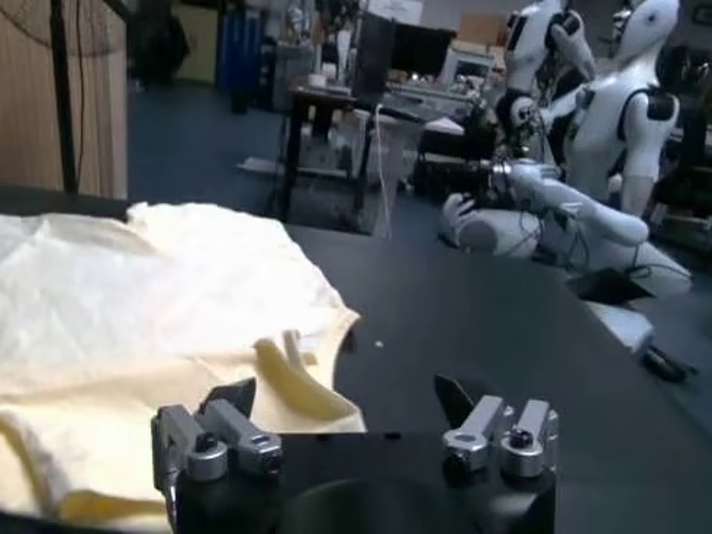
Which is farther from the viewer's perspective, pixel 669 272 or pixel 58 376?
pixel 669 272

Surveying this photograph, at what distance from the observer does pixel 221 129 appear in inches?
181.46

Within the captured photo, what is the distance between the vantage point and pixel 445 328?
1.381ft

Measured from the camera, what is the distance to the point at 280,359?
0.979 ft

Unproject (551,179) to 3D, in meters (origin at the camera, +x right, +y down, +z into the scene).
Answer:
(0.589, -0.265, 1.485)

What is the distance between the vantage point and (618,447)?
325mm

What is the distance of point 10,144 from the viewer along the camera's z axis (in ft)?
5.356

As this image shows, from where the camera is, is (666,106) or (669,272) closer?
(666,106)

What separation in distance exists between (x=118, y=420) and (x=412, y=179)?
3.882m

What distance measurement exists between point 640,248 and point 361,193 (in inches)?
80.77

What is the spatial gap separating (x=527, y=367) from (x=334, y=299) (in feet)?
0.547

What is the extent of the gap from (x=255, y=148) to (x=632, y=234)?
339.8 centimetres

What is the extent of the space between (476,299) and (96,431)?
354mm

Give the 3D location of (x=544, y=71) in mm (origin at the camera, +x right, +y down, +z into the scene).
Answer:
(983, -1021, 2572)

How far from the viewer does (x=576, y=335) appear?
1.477ft

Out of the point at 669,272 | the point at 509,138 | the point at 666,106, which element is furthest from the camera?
the point at 509,138

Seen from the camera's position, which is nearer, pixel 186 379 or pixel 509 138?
pixel 186 379

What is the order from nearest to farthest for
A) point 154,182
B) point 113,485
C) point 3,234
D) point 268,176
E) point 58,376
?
point 113,485, point 58,376, point 3,234, point 154,182, point 268,176

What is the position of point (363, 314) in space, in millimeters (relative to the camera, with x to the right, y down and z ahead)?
(5, 41, 417)

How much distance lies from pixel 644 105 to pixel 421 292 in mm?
1295

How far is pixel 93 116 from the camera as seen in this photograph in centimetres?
175.4

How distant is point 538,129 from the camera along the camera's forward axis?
91.80 inches

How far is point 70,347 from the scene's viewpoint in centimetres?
30.1
